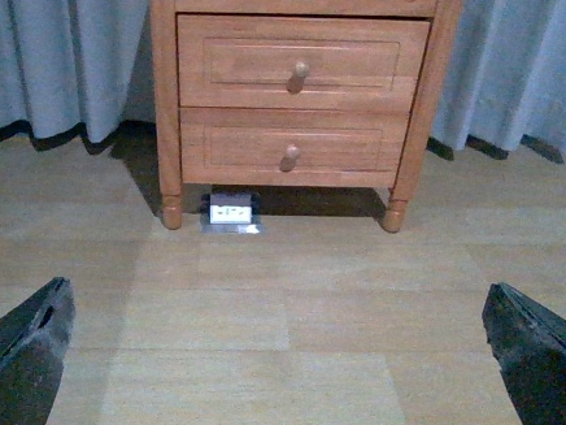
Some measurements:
Question: I'd like the real length of the drawer at pixel (336,64), please.
Answer: I make the drawer at pixel (336,64) about 36.6 centimetres.

Question: Edge to edge, how wide is the drawer at pixel (336,64)?
Answer: My estimate is 13.7 centimetres.

Question: Work out how far the drawer at pixel (336,64) is from the camera's viewpoint.
Answer: I'd estimate 78.9 centimetres.

